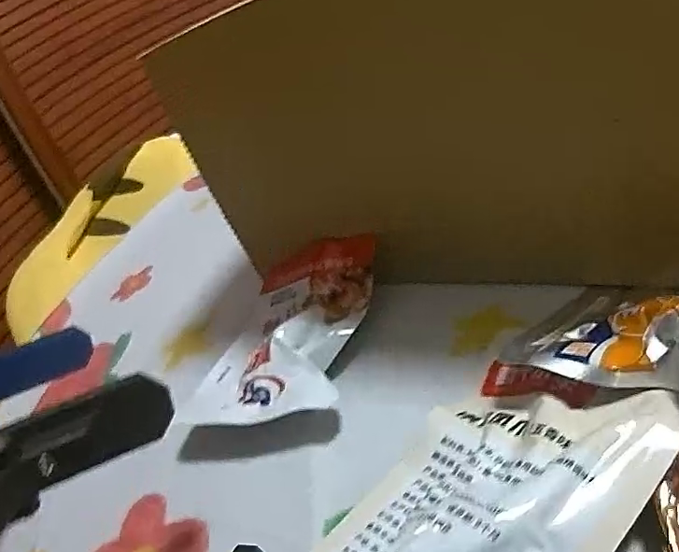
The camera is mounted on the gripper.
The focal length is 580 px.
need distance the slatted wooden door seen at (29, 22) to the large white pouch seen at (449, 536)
36.1 in
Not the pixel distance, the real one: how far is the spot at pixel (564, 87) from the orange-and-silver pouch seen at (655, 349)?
2.9 in
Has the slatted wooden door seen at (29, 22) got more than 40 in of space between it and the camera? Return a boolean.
false
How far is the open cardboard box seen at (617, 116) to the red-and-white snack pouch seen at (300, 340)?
4.9 in
